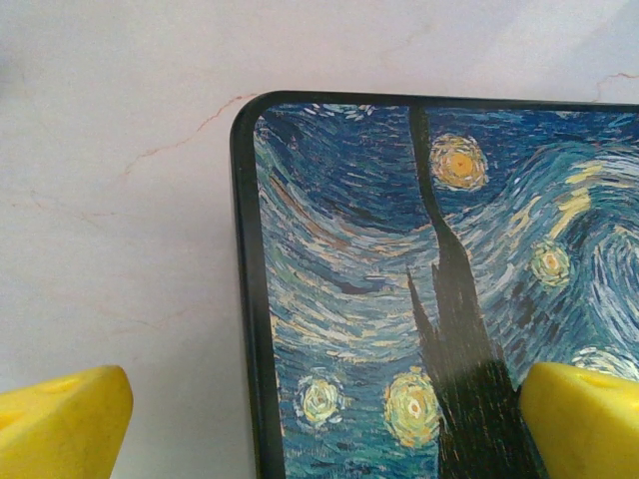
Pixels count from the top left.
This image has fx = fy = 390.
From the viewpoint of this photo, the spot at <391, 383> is 0.089 m away.
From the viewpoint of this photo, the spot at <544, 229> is 0.108 m away.
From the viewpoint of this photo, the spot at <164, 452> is 0.144 m away.
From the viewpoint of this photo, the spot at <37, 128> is 0.163 m away.
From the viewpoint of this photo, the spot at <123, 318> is 0.153 m away.
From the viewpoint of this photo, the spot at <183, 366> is 0.153 m away.
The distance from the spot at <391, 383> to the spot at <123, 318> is 0.113 m.
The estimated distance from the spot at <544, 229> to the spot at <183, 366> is 0.135 m.
